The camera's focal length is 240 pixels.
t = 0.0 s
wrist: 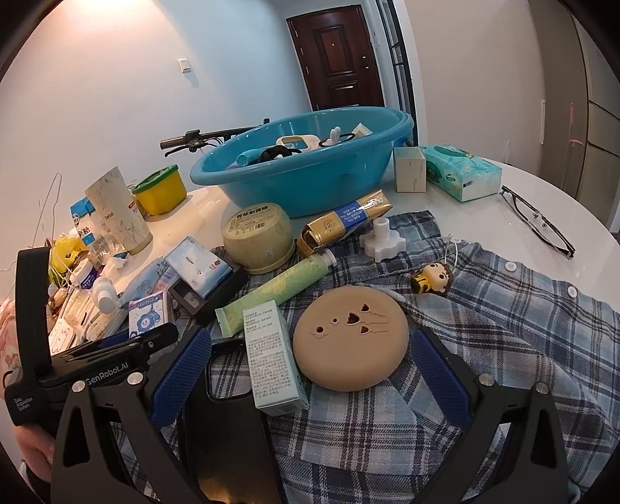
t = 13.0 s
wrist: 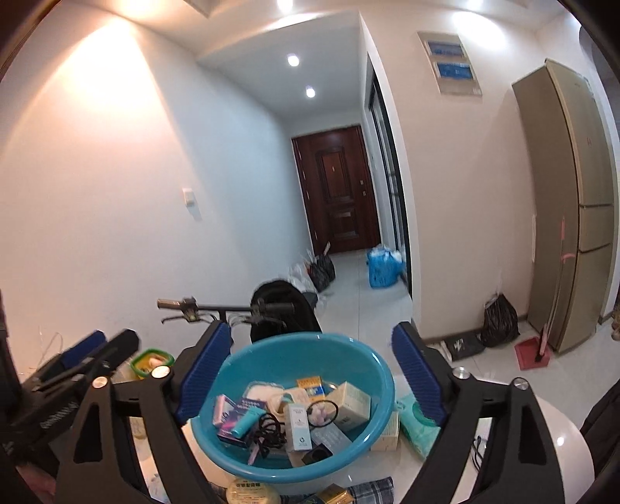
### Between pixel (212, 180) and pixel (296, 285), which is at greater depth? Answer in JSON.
{"value": "pixel (296, 285)"}

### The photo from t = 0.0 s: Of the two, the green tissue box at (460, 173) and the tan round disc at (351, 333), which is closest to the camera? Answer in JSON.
{"value": "tan round disc"}

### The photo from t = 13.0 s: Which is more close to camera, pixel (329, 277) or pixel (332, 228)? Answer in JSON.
{"value": "pixel (329, 277)"}

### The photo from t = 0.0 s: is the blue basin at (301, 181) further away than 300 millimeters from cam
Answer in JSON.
{"value": false}

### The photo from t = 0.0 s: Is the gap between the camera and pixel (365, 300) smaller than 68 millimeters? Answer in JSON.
{"value": false}

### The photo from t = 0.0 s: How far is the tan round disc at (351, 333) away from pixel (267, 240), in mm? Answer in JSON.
{"value_mm": 113}

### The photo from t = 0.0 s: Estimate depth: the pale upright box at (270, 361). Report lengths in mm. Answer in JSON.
{"value_mm": 139}

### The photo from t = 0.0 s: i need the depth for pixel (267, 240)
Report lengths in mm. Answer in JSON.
{"value_mm": 216}

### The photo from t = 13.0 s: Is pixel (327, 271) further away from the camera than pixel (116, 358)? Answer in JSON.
{"value": true}

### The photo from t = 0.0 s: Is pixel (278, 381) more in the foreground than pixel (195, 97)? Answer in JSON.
{"value": true}

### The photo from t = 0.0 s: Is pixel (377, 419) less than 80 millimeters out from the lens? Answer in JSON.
{"value": false}

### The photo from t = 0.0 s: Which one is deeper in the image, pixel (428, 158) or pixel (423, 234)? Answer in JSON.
{"value": "pixel (428, 158)"}

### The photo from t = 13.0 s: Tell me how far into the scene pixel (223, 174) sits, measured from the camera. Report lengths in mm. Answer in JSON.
{"value_mm": 1651}

